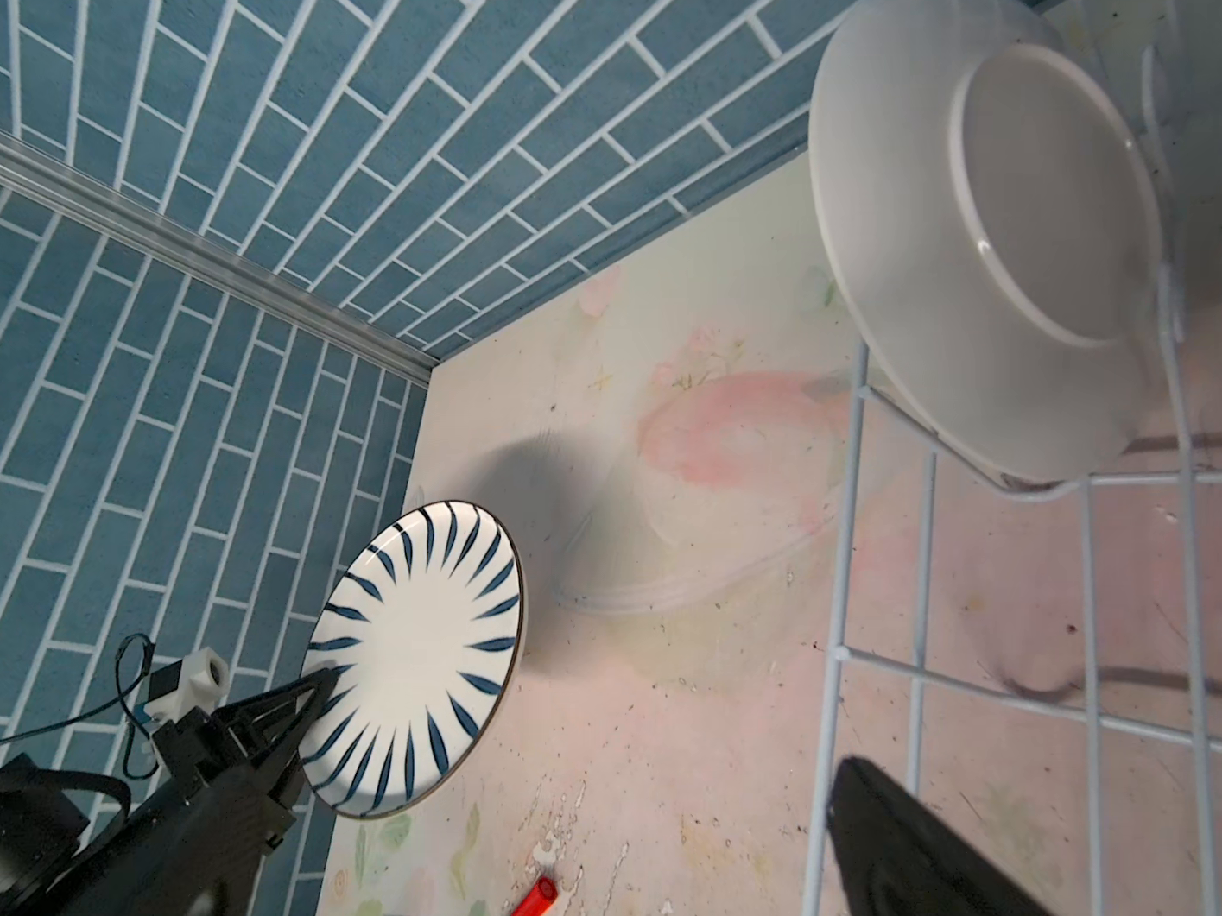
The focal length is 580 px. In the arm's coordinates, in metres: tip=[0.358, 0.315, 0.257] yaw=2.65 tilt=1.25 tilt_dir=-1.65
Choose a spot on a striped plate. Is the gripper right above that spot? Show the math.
Striped plate: at (422, 617)
Going straight down, the gripper lands at: (1011, 837)
Gap right in the picture ≈ -0.289 m
Gap up in the picture ≈ 0.137 m
Picture right, in the arm's axes = (cos(yaw), sin(yaw)) = (cos(2.65), sin(2.65)) = (-0.882, 0.472)
Picture up, in the arm's axes = (-sin(yaw), cos(yaw)) = (-0.472, -0.882)
Move = gap right × picture right + gap up × picture up = -0.289 × (-0.882, 0.472) + 0.137 × (-0.472, -0.882) = (0.190, -0.257) m
Goal = tip + move = (0.358, 0.315) + (0.190, -0.257) = (0.548, 0.058) m
Length of the move = √(0.190² + (-0.257)²) = 0.320 m
Lined up (within 0.02 m)? 0.320 ≥ 0.02, so no
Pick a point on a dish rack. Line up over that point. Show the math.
Dish rack: at (1182, 476)
Going straight down, the gripper lands at: (1011, 837)
Gap right in the picture ≈ 0.098 m
Gap up in the picture ≈ 0.105 m
Picture right, in the arm's axes = (cos(yaw), sin(yaw)) = (cos(2.65), sin(2.65)) = (-0.882, 0.472)
Picture up, in the arm's axes = (-sin(yaw), cos(yaw)) = (-0.472, -0.882)
Move = gap right × picture right + gap up × picture up = 0.098 × (-0.882, 0.472) + 0.105 × (-0.472, -0.882) = (-0.136, -0.046) m
Goal = tip + move = (0.358, 0.315) + (-0.136, -0.046) = (0.222, 0.269) m
Length of the move = √((-0.136)² + (-0.046)²) = 0.144 m
Lined up before the move (within 0.02 m)? 0.144 ≥ 0.02, so no
